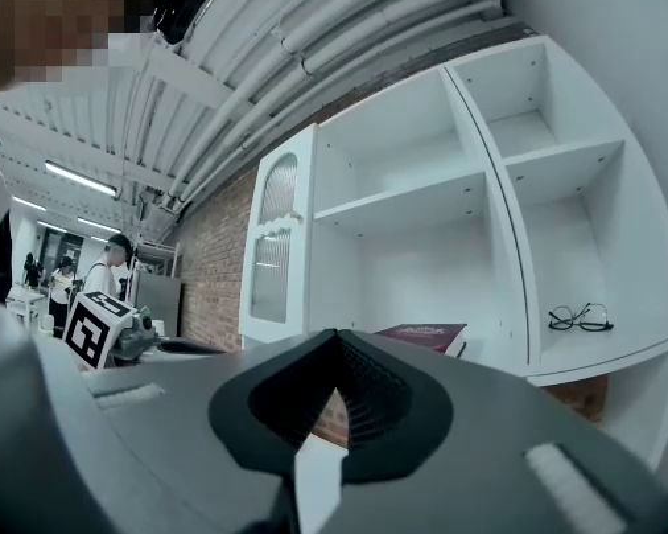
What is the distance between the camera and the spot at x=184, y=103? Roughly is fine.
120 cm
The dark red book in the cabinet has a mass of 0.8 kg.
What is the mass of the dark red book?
The dark red book has a mass of 0.8 kg.
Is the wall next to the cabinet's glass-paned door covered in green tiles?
No, that wall is made of brick.
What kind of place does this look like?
It looks like an indoor workspace with a brick wall, exposed ceiling pipes and a white cabinet.
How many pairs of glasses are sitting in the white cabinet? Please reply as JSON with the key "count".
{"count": 1}
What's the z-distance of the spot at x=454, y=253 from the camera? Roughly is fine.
48 cm
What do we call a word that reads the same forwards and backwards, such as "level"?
A word that reads the same in both directions is called a palindrome.
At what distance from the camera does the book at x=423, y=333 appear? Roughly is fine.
34 cm
